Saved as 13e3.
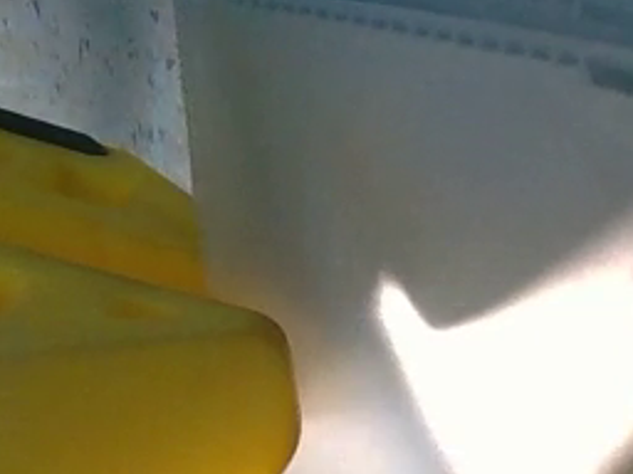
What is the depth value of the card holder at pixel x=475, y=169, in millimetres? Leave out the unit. 73
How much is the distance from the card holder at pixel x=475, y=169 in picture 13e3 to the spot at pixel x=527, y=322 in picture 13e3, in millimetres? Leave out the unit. 13
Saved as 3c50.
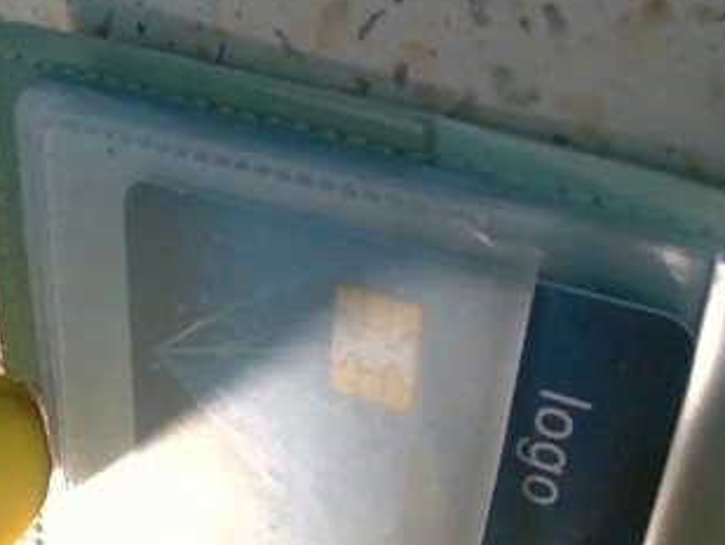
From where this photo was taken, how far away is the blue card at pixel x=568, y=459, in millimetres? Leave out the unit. 77
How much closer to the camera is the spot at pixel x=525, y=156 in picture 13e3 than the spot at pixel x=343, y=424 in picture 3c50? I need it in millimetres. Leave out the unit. 21
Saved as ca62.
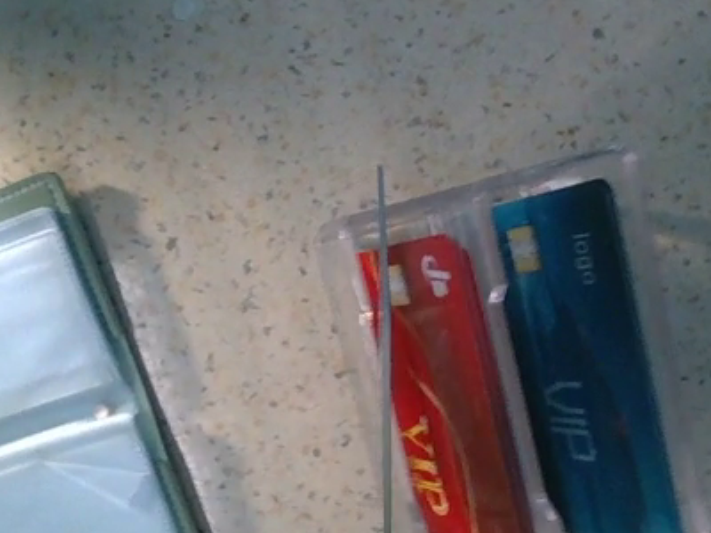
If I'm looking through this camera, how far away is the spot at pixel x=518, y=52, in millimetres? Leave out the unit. 204
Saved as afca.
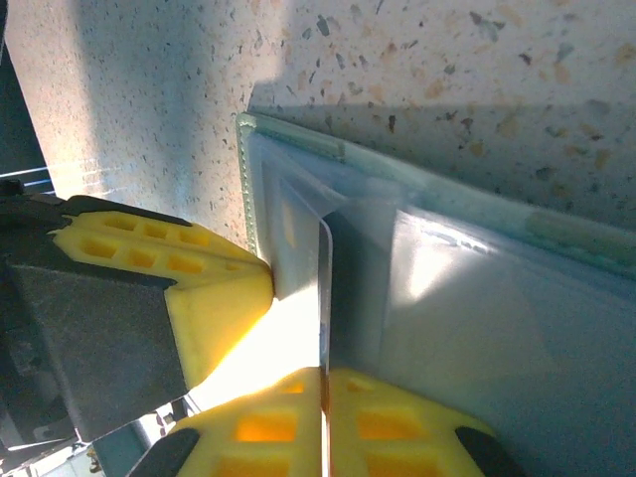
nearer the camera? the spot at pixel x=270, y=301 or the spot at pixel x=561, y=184 spot at pixel x=561, y=184
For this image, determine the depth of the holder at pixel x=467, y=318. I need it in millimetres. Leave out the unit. 74
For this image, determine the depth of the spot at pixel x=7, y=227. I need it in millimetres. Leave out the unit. 109
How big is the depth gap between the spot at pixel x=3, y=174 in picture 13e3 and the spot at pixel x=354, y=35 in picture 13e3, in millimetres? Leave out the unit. 30
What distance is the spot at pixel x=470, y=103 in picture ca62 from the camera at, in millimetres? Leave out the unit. 207
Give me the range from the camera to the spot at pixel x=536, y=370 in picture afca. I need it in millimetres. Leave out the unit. 64
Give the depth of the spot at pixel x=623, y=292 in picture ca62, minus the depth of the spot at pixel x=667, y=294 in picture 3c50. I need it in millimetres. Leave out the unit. 76
